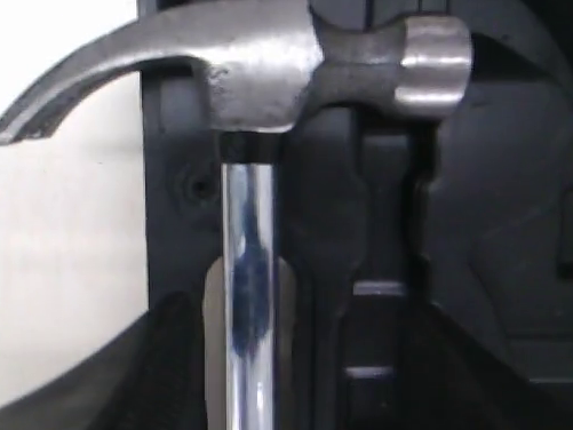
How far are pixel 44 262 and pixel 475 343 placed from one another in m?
0.125

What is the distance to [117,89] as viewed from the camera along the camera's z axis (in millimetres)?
159

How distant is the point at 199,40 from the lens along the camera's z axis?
0.096m

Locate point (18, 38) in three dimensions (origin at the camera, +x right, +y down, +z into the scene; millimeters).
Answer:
(-74, -49, 155)

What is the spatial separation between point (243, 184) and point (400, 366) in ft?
0.161

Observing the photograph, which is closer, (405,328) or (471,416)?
(471,416)

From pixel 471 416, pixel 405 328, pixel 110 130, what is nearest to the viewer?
pixel 471 416

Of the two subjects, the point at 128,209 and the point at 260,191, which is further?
the point at 128,209

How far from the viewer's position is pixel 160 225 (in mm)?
116

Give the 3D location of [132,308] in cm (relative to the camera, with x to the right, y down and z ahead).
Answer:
(-4.6, 2.8, 17.1)

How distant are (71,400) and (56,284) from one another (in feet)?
0.339

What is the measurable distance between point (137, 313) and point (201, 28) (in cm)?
10.2

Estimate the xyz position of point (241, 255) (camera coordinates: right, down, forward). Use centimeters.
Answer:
(-0.9, 0.8, 10.8)

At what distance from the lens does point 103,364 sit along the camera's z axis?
84mm

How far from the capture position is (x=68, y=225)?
16.5 cm

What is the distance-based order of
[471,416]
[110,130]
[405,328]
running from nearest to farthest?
[471,416]
[405,328]
[110,130]

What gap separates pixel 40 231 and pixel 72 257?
0.012 metres

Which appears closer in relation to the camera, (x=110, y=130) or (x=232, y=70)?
(x=232, y=70)

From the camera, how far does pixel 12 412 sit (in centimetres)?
6.9

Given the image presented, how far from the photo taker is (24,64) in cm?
15.6

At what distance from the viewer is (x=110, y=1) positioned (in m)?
0.154

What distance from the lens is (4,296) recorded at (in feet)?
0.549

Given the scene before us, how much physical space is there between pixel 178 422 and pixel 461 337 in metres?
0.055
